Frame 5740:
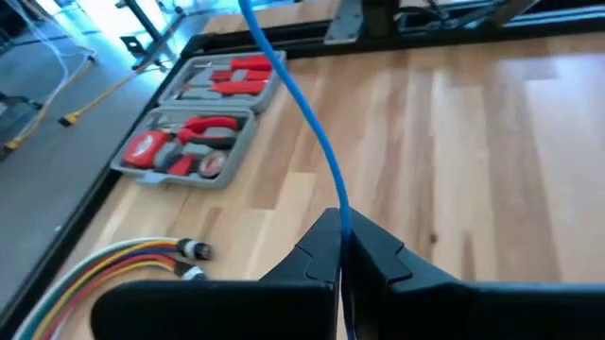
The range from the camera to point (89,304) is 14 inches.
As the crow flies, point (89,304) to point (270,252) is 9 inches.
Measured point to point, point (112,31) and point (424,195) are 151 inches apart.
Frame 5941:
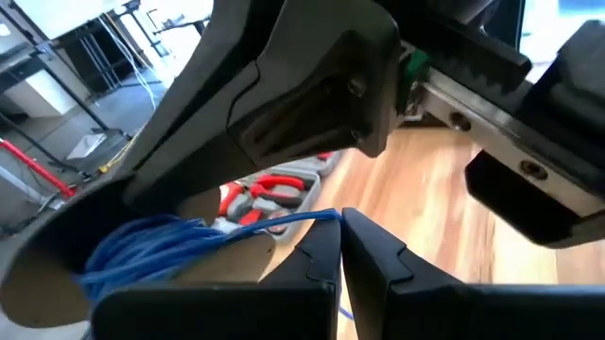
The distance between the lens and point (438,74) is 3 inches.
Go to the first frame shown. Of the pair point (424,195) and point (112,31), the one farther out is point (112,31).
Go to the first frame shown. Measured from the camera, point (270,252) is 13 inches away.
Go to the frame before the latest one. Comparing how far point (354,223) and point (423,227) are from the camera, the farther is point (423,227).
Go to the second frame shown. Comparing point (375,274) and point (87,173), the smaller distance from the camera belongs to point (375,274).
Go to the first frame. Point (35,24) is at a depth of 134 inches.
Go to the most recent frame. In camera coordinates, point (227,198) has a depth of 20 inches.
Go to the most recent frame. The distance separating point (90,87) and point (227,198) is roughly 171 inches.
